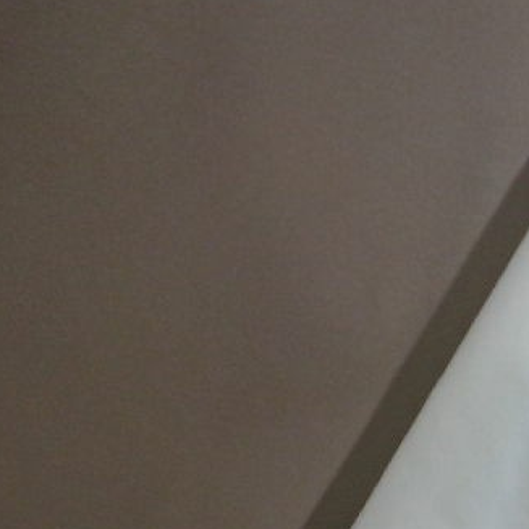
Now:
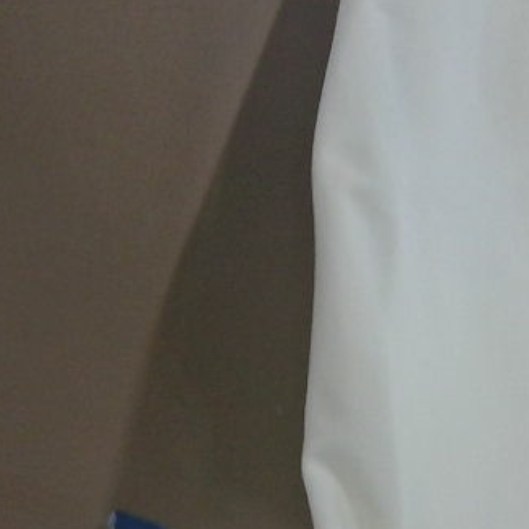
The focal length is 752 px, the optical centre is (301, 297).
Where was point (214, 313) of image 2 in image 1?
out of view
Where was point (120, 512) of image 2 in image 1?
out of view
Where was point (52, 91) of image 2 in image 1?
out of view
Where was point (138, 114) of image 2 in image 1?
out of view
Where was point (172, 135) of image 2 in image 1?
out of view
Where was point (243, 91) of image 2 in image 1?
out of view
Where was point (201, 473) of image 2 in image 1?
out of view
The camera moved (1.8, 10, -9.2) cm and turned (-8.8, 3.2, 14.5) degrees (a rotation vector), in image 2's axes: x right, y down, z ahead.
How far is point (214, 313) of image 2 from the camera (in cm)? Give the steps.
Match in image 1: out of view, so can't triangulate
Estimated depth ≈ 26.3 cm
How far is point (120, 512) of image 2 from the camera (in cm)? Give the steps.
Match in image 1: out of view, so can't triangulate
Estimated depth ≈ 25.8 cm
